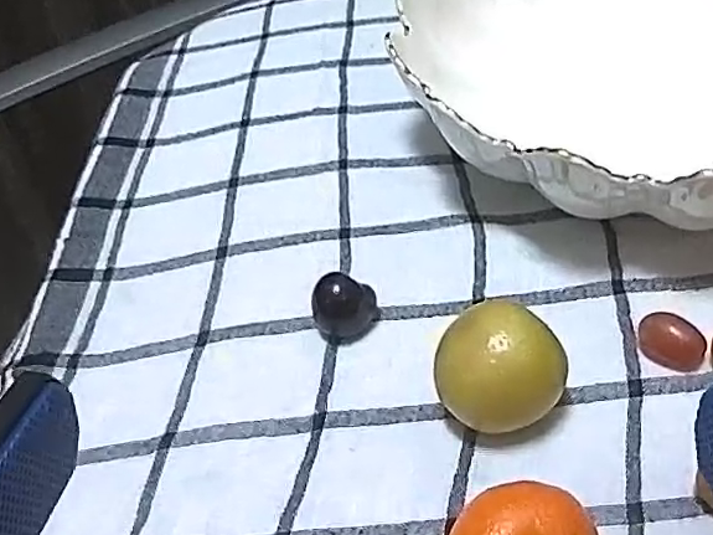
Question: To tow the green-yellow fruit at (500, 364) toward the nearer side edge of the picture, do you pull it left?
Answer: no

Question: If I exchange the positions of the dark berry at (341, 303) and the green-yellow fruit at (500, 364), which way does the green-yellow fruit at (500, 364) travel in this photo, right or left?
Answer: left

